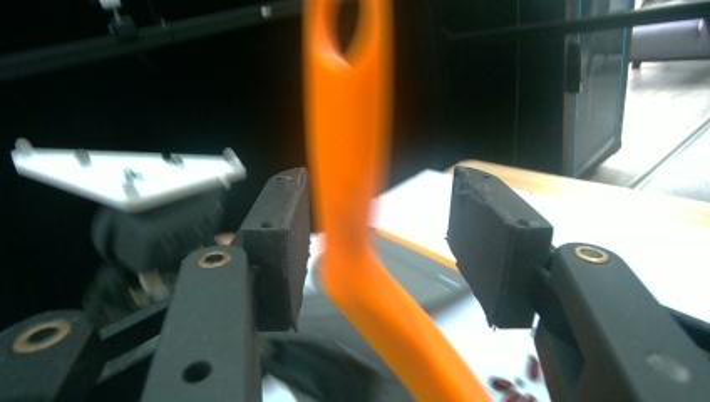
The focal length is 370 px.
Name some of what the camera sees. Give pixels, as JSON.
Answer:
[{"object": "orange handle", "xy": [347, 168]}]

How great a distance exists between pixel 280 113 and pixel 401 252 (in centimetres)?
82.6

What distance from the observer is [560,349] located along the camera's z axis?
6.6 centimetres

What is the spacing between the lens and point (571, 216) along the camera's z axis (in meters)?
0.45

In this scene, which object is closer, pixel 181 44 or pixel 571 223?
pixel 571 223

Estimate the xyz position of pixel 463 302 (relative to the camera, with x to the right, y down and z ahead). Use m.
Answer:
(0.108, 0.101, 0.362)

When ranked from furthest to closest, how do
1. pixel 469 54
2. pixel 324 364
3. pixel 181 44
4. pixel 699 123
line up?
pixel 699 123, pixel 469 54, pixel 181 44, pixel 324 364

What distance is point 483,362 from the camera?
299mm

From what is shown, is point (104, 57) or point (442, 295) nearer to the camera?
point (442, 295)

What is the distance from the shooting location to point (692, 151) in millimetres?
1858

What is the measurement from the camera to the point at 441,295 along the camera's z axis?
0.37 m

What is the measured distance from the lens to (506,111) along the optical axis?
57.54 inches

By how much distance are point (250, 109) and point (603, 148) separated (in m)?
1.76

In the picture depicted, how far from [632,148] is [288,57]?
1957mm

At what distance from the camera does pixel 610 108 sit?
1775 mm

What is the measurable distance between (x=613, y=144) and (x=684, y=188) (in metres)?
0.42

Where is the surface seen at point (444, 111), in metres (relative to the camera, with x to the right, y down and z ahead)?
(0.388, -0.384, 1.564)

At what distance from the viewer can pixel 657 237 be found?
387 millimetres
